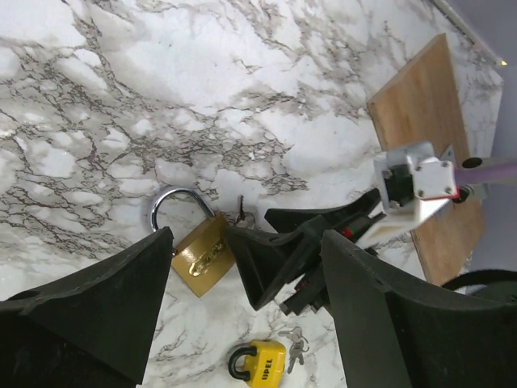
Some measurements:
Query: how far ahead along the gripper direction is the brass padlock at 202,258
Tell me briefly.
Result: Looks like 0.061 m.
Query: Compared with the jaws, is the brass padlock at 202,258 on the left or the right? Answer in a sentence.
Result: The answer is left.
